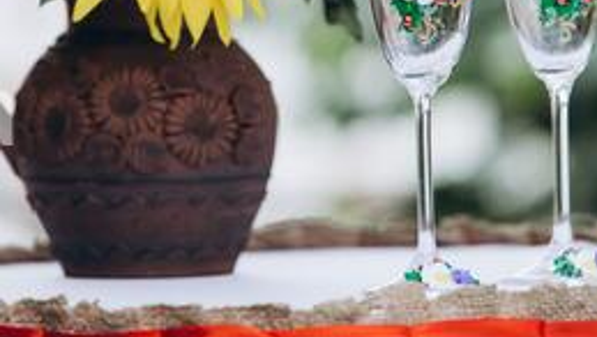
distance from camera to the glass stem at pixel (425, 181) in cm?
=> 157 centimetres, roughly.
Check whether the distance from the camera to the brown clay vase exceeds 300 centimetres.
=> No
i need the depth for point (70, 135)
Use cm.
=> Maybe 171 centimetres.
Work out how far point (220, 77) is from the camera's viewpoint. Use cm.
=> Somewhere near 173 centimetres.
